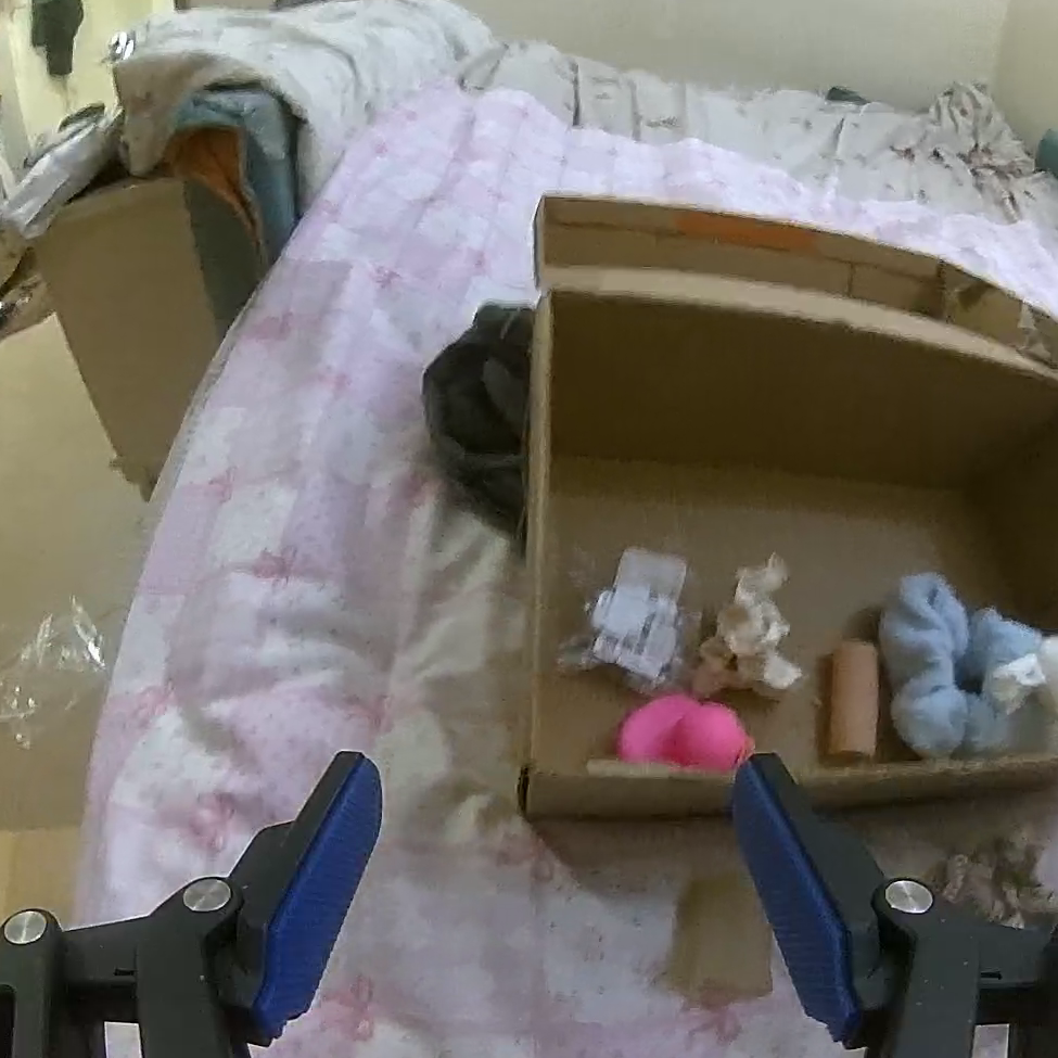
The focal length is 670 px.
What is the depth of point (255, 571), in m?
0.301
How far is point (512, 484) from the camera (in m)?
0.338
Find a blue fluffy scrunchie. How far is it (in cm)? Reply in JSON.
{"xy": [929, 678], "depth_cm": 25.7}
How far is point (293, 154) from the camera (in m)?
0.427
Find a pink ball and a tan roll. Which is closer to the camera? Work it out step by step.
Pink ball: pixel (688, 733), depth ≈ 23.7 cm
Tan roll: pixel (853, 705), depth ≈ 27.1 cm
Compare the depths: 23.7 < 27.1
Answer: pink ball
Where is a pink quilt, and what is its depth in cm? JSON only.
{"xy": [348, 456], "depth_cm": 35.2}
